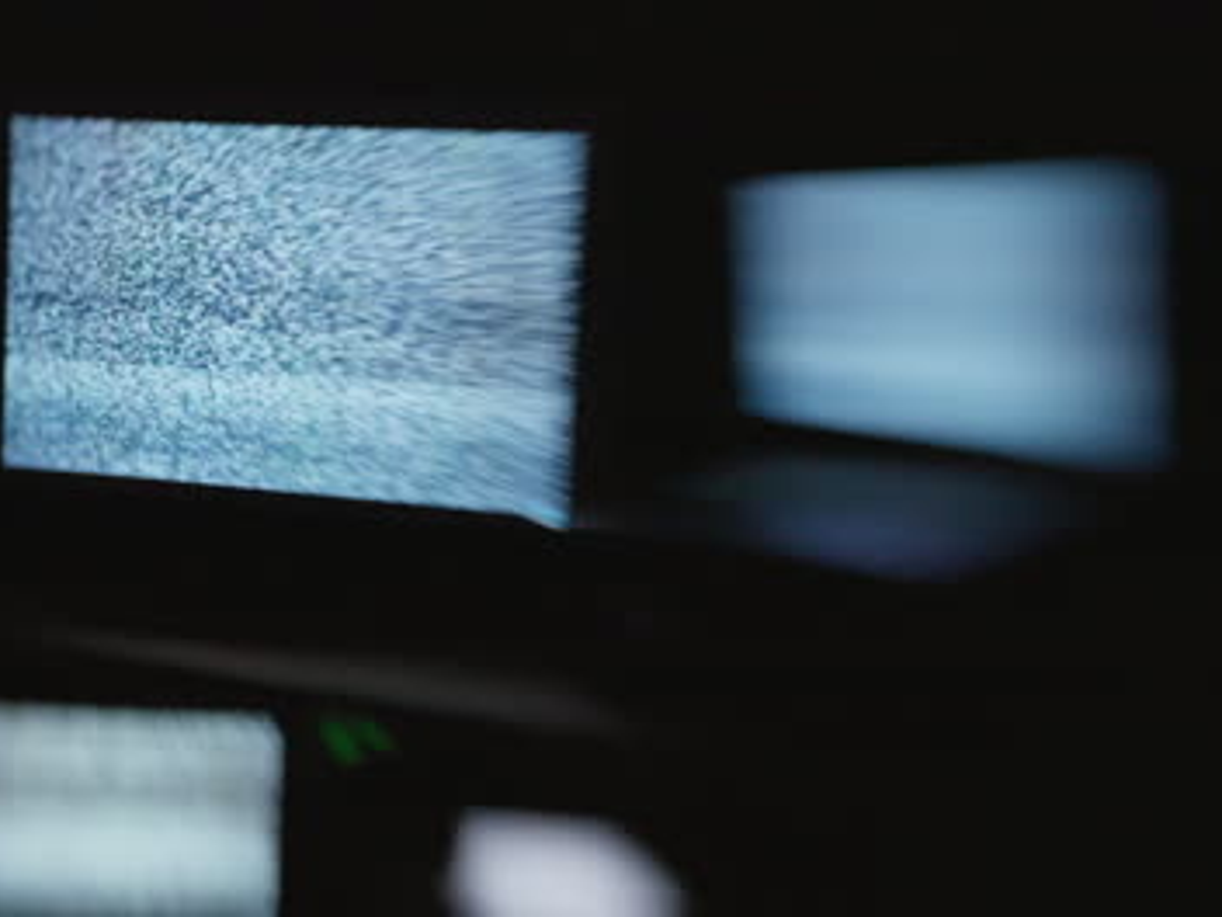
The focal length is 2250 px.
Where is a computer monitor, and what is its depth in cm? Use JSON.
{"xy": [300, 310], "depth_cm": 174.8}
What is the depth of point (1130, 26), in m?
1.691
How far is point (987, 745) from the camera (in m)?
1.549
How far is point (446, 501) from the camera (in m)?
1.743
